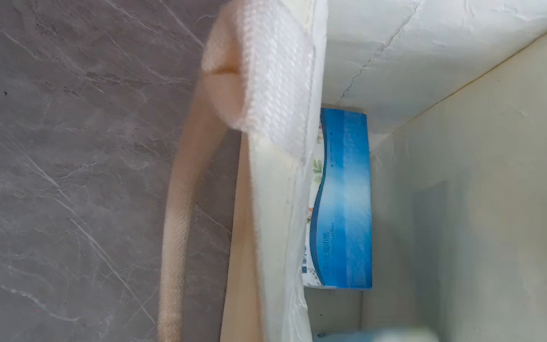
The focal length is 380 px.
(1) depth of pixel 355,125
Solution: About 34.0 cm.
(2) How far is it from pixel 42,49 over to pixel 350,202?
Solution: About 33.5 cm.
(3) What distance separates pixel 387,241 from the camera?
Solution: About 33.1 cm.
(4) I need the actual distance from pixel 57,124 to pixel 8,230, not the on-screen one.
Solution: About 10.0 cm.
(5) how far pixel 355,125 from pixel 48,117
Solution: About 29.3 cm.
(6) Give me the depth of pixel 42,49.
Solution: About 38.4 cm.
